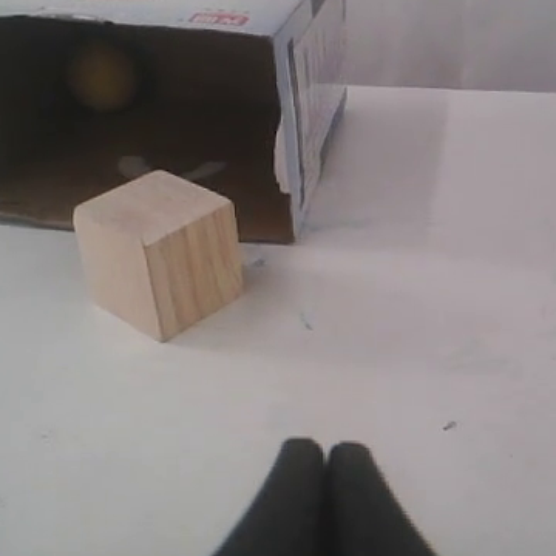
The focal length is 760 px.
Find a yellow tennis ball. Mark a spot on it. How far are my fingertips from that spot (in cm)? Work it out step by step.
Where the fingertips would meet: pixel (321, 499), depth ≈ 12.0 cm
Yellow tennis ball: pixel (101, 71), depth ≈ 62.2 cm
Ahead = object depth - fingertip depth = 62.2 - 12.0 = 50.2 cm
Right of the fingertips ≈ -18.2 cm
Down from the fingertips ≈ -21.5 cm
Straight-line distance = sqrt(ahead^2 + right^2 + down^2) = sqrt(50.2^2 + (-18.2)^2 + (-21.5)^2) = 57.6 cm
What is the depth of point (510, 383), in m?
0.367
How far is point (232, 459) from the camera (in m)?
0.332
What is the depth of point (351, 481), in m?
0.101
